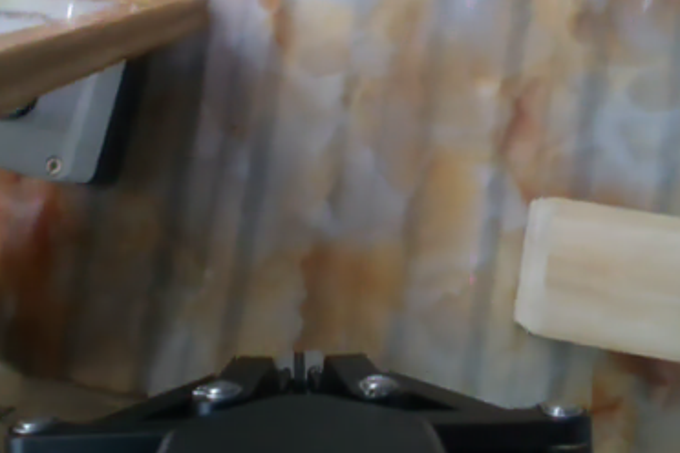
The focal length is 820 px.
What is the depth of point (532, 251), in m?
0.379
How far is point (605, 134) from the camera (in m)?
0.406
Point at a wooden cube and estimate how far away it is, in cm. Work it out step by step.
Location: (611, 256)
Edge pixels: (597, 346), (619, 209)
Span in the image = sqrt((619 - 597)^2 + (346 - 209)^2) = 139 px
Physical span: about 5.7 cm
Distance from the camera = focal length * physical span / span in the image = 820 * 5.7 / 139 = 33.6 cm
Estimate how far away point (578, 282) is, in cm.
34.4
